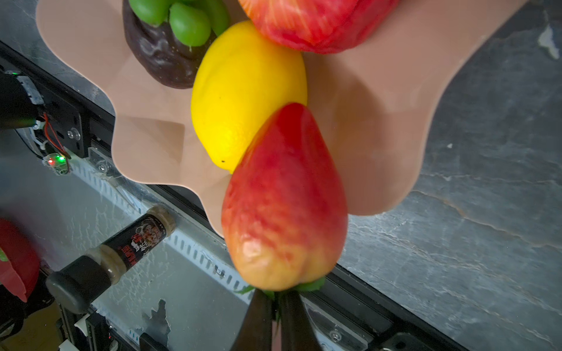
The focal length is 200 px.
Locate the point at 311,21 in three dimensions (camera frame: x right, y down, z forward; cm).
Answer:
(1.3, -5.2, 7.1)

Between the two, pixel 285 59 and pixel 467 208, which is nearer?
pixel 285 59

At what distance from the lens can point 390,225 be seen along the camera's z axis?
0.522 feet

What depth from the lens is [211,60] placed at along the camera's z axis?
0.10 m

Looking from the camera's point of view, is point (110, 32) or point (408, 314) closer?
point (110, 32)

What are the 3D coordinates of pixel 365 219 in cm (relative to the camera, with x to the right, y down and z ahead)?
(7.6, 3.6, 16.5)

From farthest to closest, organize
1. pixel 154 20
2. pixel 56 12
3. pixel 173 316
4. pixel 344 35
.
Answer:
pixel 173 316 → pixel 56 12 → pixel 154 20 → pixel 344 35

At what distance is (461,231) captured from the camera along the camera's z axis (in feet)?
0.47

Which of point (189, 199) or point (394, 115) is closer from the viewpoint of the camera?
point (394, 115)

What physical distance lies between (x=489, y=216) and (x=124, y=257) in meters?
0.30

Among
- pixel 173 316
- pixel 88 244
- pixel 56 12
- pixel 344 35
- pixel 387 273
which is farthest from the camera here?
pixel 88 244

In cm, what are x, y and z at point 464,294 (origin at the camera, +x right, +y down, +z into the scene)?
(15.1, 9.0, 15.6)

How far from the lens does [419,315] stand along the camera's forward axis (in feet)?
0.58

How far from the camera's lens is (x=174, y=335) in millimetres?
366

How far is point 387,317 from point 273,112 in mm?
213

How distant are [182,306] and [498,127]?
1.359ft

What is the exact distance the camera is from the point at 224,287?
0.26 meters

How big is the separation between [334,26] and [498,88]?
112 mm

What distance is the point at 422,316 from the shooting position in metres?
0.17

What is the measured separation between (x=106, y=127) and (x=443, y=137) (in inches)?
13.49

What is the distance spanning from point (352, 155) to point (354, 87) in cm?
3.8

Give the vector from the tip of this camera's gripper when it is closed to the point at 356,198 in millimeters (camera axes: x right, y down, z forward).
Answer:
(43, -39, 5)

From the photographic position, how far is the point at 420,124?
0.281 ft

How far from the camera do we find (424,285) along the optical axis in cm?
16.5

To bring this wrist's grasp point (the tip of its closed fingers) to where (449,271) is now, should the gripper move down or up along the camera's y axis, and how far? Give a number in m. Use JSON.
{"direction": "down", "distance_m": 0.021}

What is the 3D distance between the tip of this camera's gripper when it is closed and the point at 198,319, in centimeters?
30.0

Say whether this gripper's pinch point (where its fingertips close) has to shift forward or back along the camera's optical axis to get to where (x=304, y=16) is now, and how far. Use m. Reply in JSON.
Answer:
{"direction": "back", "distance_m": 0.024}
